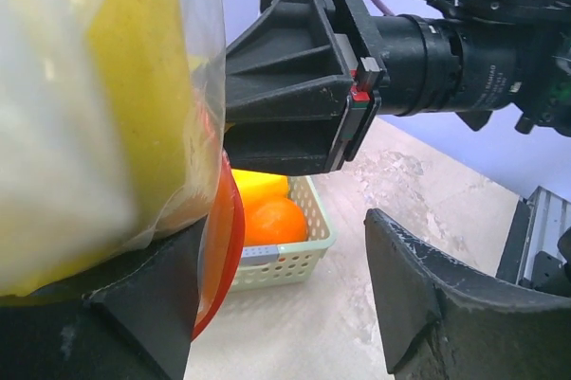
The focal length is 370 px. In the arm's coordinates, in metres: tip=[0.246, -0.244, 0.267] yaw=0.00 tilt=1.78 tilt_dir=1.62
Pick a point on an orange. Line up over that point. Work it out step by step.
Orange: at (275, 221)
Spot straight below the gripper: below the picture
Gap right in the picture ≈ 0.018 m
Gap up in the picture ≈ 0.173 m
Picture right, in the arm's axes = (cos(yaw), sin(yaw)) = (cos(0.00), sin(0.00)) = (1.000, 0.000)
Picture up, in the arm's axes = (-sin(yaw), cos(yaw)) = (0.000, 1.000)
Move = gap right · picture right + gap up · picture up = 0.018 · (1.000, 0.000) + 0.173 · (0.000, 1.000) = (0.018, 0.173) m
Target = tip + move = (0.246, -0.244) + (0.018, 0.173) = (0.264, -0.071) m
Distance to move = √(0.018² + 0.173²) = 0.174 m
Lined up before moving (within 0.02 m)? 0.174 ≥ 0.02, so no
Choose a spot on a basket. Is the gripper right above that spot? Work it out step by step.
Basket: at (279, 263)
Spot straight below the gripper: below the picture
Gap right in the picture ≈ 0.027 m
Gap up in the picture ≈ 0.130 m
Picture right, in the arm's axes = (cos(yaw), sin(yaw)) = (cos(0.00), sin(0.00)) = (1.000, 0.000)
Picture up, in the arm's axes = (-sin(yaw), cos(yaw)) = (0.000, 1.000)
Move = gap right · picture right + gap up · picture up = 0.027 · (1.000, 0.000) + 0.130 · (0.000, 1.000) = (0.027, 0.130) m
Target = tip + move = (0.246, -0.244) + (0.027, 0.130) = (0.273, -0.114) m
Distance to move = √(0.027² + 0.130²) = 0.133 m
Lined up (within 0.02 m)? 0.133 ≥ 0.02, so no
